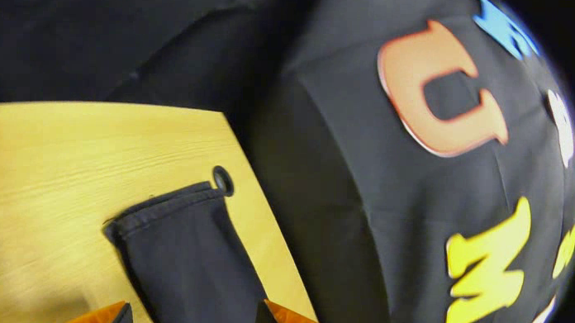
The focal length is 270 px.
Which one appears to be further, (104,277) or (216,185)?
(216,185)

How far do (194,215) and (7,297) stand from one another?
0.210m

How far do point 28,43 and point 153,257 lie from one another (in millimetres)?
620

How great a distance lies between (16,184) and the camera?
106mm

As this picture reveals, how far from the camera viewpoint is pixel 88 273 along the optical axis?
0.128 m

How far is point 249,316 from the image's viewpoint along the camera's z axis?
0.873 ft

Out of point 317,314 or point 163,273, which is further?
point 317,314

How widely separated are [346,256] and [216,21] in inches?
25.18

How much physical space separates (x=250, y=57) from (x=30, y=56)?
1.673 ft

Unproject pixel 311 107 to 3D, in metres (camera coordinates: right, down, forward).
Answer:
(0.050, -0.116, 0.500)

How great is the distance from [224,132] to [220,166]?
122mm

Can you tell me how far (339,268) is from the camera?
51.3 cm

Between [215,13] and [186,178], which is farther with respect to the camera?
[215,13]

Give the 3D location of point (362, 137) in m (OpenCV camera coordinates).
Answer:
(0.145, -0.054, 0.492)

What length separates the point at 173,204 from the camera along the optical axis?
24.3 cm

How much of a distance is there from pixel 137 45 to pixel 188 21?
132mm

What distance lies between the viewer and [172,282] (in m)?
0.188

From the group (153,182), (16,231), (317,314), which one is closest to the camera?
(16,231)

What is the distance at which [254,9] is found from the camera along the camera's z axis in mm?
511

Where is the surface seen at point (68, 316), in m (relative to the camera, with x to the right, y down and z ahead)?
(-0.131, 0.110, 0.094)

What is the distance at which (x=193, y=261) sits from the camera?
22.8 centimetres

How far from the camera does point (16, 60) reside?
32.8 cm

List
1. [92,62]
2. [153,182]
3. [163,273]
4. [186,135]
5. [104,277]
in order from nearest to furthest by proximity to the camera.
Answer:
1. [104,277]
2. [163,273]
3. [153,182]
4. [186,135]
5. [92,62]
